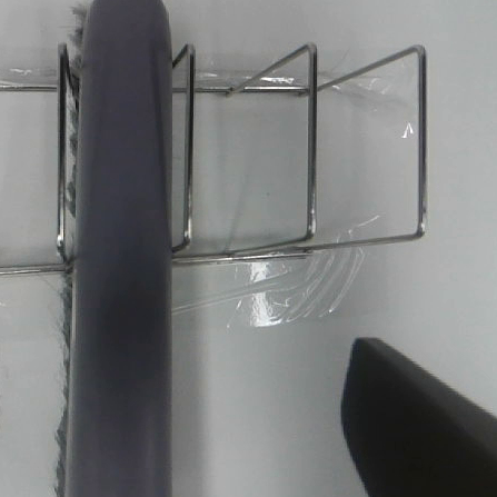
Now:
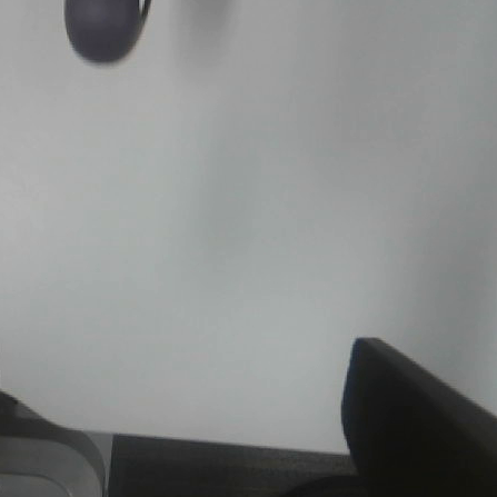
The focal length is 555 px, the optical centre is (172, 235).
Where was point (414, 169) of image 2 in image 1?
out of view
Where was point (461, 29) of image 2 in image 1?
out of view
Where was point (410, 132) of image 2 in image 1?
out of view
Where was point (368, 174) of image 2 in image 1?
out of view
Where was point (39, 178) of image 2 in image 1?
out of view
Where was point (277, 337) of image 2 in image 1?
out of view
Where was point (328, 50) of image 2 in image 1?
out of view
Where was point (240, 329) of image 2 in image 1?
out of view
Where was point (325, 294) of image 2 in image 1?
out of view
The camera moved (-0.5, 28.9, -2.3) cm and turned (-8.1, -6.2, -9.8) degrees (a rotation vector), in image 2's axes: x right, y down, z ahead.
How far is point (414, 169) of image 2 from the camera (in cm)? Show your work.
In image 1: out of view, so can't triangulate
Depth by eye ≈ 32.9 cm
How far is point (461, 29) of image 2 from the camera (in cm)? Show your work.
In image 1: out of view, so can't triangulate
Depth by eye ≈ 31.8 cm
